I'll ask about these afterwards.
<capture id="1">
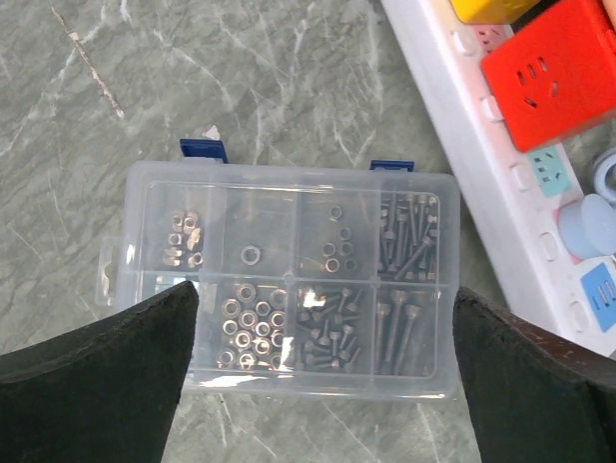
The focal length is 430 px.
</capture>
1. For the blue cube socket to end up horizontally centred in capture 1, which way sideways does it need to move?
left
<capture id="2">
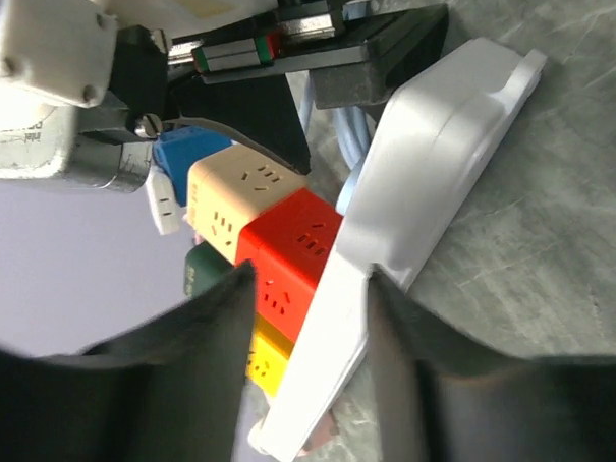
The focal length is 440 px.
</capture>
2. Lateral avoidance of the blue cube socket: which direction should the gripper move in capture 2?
right
